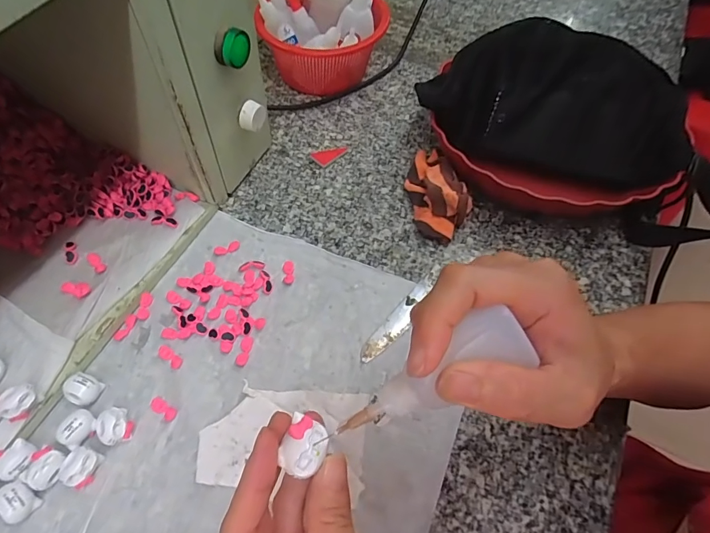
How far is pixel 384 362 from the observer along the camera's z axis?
13.85 inches

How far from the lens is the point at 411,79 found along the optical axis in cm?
54.5

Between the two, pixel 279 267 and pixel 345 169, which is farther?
pixel 345 169

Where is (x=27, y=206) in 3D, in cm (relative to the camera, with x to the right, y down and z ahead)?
(-30.8, -5.6, 37.5)

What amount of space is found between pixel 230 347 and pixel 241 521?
0.181 meters

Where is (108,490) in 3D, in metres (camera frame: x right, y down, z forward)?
(-0.175, 0.158, 0.287)

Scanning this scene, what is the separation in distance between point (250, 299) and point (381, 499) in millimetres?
184

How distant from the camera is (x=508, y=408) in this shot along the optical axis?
16.7 centimetres

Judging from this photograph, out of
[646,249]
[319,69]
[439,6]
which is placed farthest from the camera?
[439,6]

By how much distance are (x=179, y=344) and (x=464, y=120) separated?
0.339 m

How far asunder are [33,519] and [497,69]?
53.4 centimetres

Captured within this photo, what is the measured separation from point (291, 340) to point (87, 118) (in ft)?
0.967

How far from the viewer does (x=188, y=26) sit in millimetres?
284

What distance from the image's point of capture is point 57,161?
398 mm

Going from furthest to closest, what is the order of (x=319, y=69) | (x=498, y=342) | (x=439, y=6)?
1. (x=439, y=6)
2. (x=319, y=69)
3. (x=498, y=342)

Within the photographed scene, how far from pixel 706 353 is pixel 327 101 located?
422mm

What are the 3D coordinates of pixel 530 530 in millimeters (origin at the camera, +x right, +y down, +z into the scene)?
(117, 178, 299)

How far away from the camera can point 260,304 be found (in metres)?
0.371

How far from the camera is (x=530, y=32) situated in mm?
430

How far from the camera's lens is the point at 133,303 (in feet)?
1.158

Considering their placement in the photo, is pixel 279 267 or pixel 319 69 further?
pixel 319 69

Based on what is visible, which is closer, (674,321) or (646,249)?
(674,321)

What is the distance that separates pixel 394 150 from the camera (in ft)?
1.566
